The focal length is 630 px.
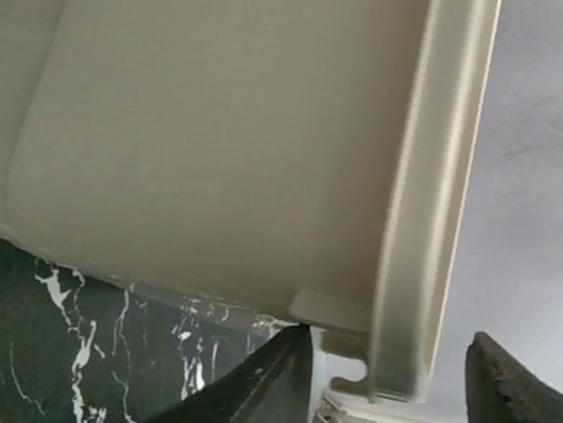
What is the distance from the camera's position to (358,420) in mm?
771

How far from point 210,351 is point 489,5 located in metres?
0.337

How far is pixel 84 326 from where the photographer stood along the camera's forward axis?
0.915 ft

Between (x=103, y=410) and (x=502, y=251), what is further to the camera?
(x=502, y=251)

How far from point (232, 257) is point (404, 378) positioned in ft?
0.144

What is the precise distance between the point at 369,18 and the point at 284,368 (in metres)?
0.076

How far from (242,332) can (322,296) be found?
36.0cm

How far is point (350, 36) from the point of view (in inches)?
5.35

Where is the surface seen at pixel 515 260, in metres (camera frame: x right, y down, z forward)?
(0.242, 0.049, 0.616)

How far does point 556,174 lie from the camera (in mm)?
552

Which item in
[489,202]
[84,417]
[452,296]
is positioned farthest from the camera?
[452,296]

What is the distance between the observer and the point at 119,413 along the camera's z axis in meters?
0.319

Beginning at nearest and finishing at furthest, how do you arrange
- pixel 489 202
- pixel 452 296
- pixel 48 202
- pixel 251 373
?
pixel 251 373
pixel 48 202
pixel 489 202
pixel 452 296

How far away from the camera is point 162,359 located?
1.173 feet

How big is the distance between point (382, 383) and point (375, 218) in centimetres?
3.3

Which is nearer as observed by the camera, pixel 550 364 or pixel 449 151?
pixel 449 151

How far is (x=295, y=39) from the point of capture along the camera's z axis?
0.140 meters

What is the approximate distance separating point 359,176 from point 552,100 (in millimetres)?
456

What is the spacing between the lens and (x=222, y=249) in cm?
13.6

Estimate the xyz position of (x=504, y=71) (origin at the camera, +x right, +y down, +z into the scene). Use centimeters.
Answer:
(19.0, -11.9, 51.8)

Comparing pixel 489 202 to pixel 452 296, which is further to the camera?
pixel 452 296

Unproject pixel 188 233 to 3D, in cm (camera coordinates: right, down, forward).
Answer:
(-1.9, 0.5, 13.8)

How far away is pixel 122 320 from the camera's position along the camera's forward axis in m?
0.308
